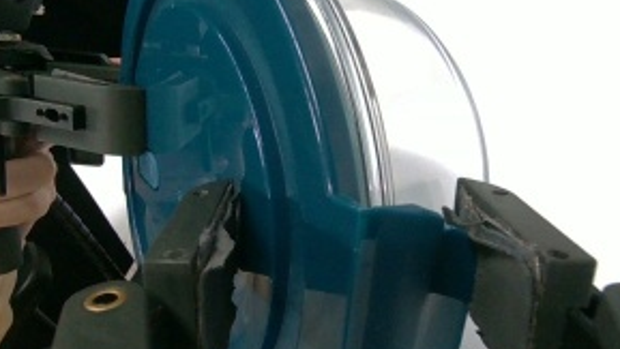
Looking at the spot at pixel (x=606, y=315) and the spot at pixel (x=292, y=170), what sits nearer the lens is the spot at pixel (x=606, y=315).
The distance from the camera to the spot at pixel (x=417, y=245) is 7.8 cm.
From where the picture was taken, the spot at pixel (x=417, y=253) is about 7.8 cm away.
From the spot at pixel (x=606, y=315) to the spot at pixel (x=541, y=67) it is 15.1 cm.
